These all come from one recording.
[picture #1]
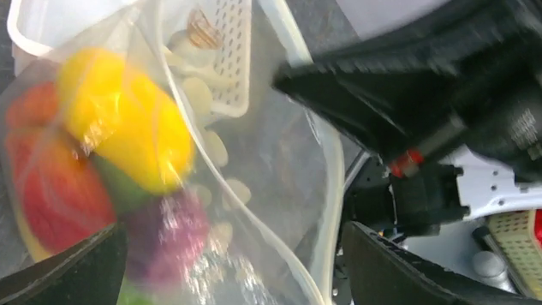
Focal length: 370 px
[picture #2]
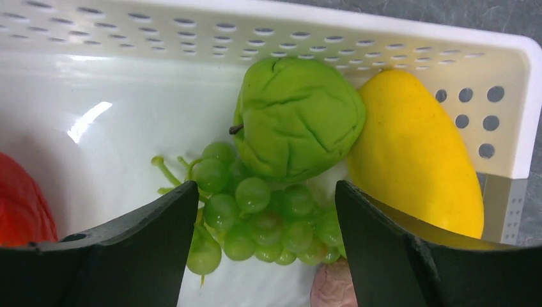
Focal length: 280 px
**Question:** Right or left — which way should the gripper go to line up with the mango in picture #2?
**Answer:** right

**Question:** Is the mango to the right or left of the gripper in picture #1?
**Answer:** left

